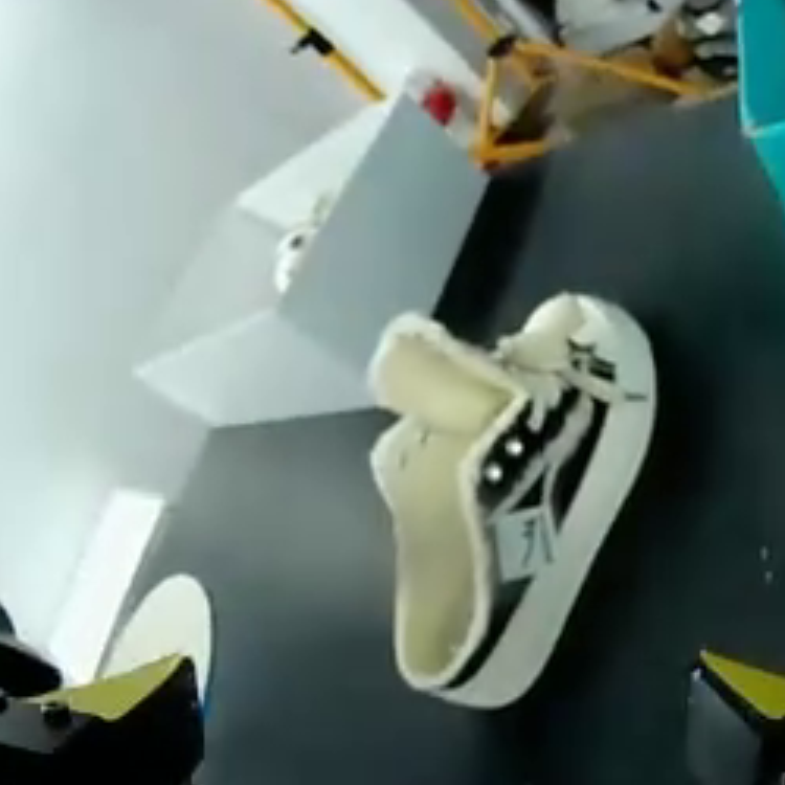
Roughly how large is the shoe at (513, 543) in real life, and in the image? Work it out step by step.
Physical span ≈ 19.8 cm
Edges: (513, 337), (513, 698)
Apparent span = 698 - 337 = 361 px
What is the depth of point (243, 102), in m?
1.713
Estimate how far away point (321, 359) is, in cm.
54.7
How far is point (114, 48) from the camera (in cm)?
144.1
